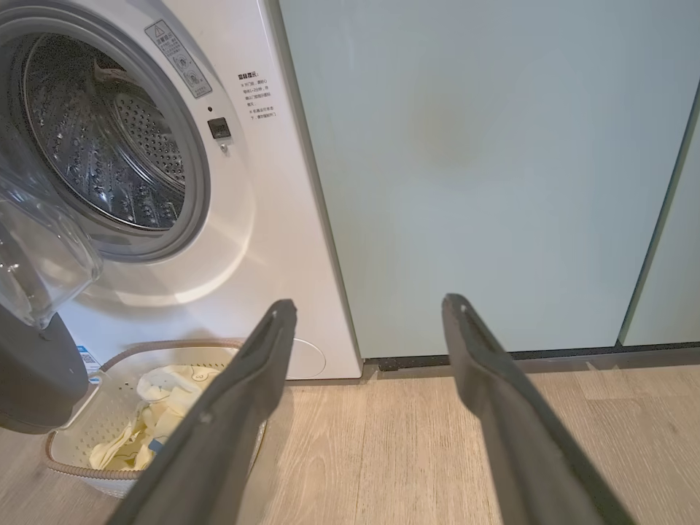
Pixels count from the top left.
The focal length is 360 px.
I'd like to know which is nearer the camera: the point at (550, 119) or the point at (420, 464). point at (550, 119)
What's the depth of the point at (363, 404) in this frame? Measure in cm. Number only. 62.4
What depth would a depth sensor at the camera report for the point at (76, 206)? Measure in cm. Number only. 56.5
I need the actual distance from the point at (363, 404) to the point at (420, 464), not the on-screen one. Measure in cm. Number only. 14.0
